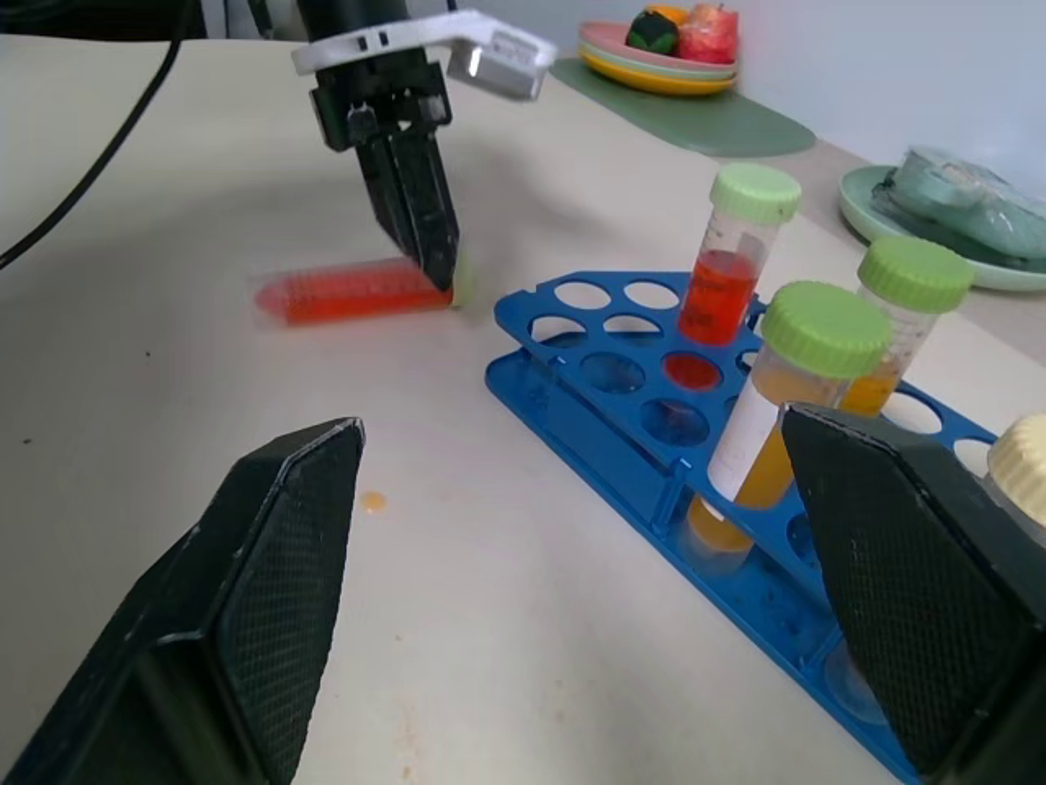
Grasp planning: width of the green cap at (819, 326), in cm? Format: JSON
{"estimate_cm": 3.3}

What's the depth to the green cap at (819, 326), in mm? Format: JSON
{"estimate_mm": 181}

